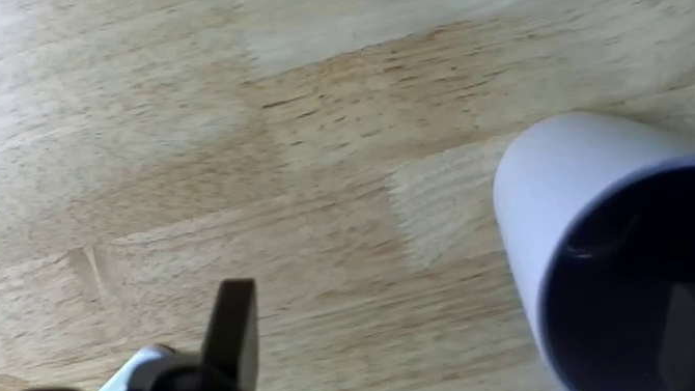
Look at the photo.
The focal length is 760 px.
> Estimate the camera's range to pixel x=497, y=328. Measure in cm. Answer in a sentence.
Measured from the camera, pixel x=497, y=328 is 35.0 centimetres away.
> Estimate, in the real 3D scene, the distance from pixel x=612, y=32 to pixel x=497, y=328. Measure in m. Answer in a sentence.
From pixel x=612, y=32 to pixel x=497, y=328 it is 0.137 metres.
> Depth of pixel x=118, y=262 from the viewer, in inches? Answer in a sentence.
The camera is separated from pixel x=118, y=262 by 13.7 inches.
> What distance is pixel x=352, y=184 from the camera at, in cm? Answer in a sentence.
Pixel x=352, y=184 has a depth from the camera of 33.5 centimetres.
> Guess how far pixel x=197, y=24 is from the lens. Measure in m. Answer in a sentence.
The camera is separated from pixel x=197, y=24 by 0.320 metres.
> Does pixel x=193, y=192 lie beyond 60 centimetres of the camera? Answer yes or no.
no
